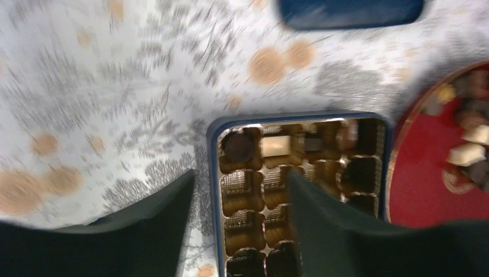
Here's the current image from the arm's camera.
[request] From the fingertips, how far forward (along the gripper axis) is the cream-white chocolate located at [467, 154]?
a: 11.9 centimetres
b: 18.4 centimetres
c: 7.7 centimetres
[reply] a
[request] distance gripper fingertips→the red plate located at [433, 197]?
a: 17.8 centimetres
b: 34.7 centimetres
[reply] b
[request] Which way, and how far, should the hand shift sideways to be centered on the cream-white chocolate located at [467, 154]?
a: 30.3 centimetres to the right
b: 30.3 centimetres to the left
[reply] a
